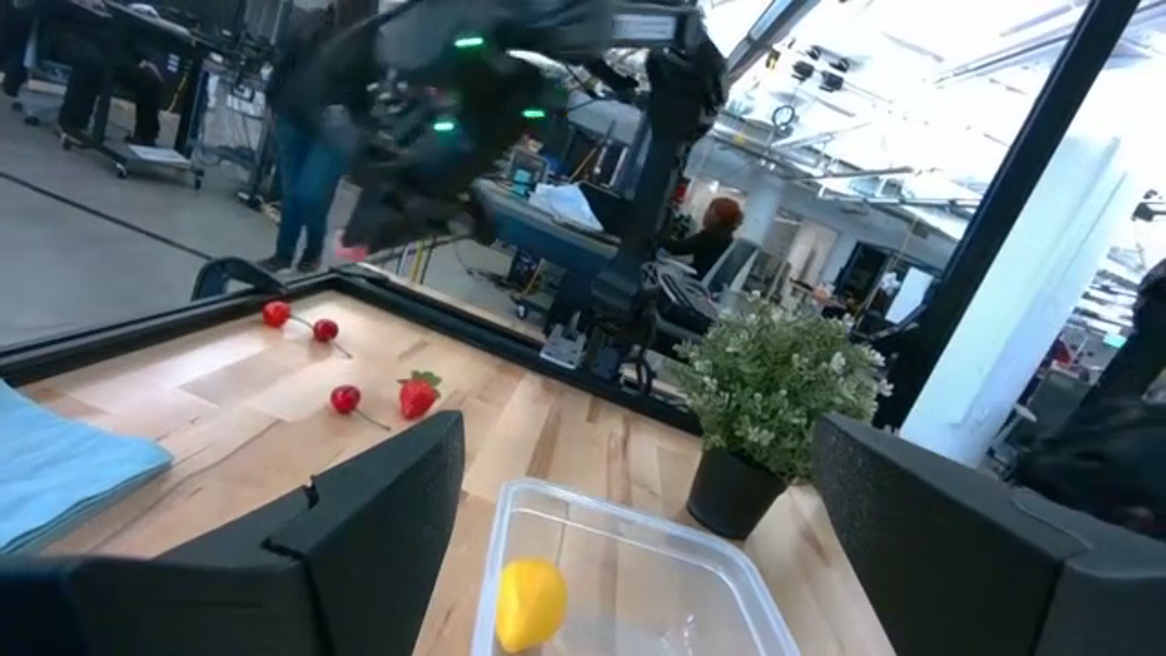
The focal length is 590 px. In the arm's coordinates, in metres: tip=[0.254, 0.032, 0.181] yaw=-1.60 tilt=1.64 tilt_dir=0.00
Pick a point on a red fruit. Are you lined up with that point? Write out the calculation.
Red fruit: at (347, 394)
Going straight down, the gripper lands: below the image
Error right in the image ~ -0.150 m
Error up in the image ~ 0.362 m
Image right, in the arm's axes = (cos(yaw), sin(yaw)) = (cos(-1.60), sin(-1.60)) = (-0.029, -1.000)
Image up, in the arm's axes = (-sin(yaw), cos(yaw)) = (1.000, -0.029)
Move = error right * image right + error up * image up = -0.150 * (-0.029, -1.000) + 0.362 * (1.000, -0.029) = (0.366, 0.140) m
Goal = tip + move = (0.254, 0.032) + (0.366, 0.140) = (0.620, 0.172) m
Length of the move = sqrt(0.366**2 + 0.140**2) = 0.392 m
Lined up (within 0.02 m)? 0.392 >= 0.02, so no
